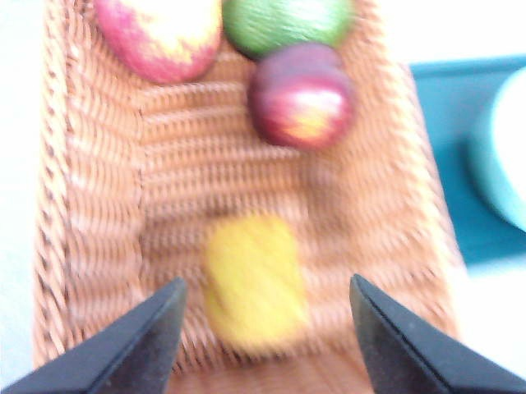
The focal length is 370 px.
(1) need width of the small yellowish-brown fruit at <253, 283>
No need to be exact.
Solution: About 5cm.
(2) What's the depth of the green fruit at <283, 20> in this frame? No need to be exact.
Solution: About 22cm.
